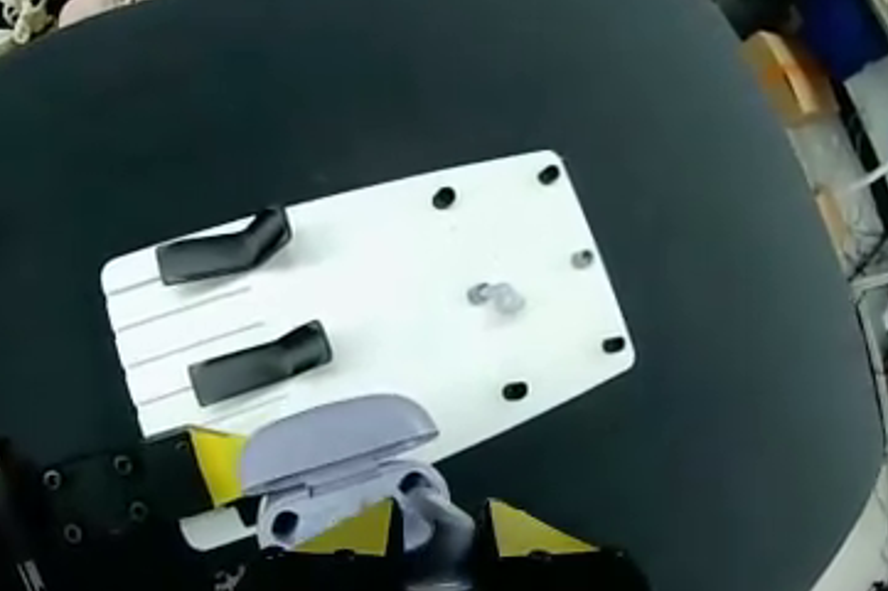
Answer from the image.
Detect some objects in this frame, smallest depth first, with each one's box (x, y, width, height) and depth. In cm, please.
1. black plastic handle: [189, 323, 143, 83], 23.2 cm
2. black plastic handle: [157, 207, 136, 79], 23.9 cm
3. white rectangular board: [101, 153, 534, 310], 29.4 cm
4. cardboard box: [743, 32, 93, 94], 165.3 cm

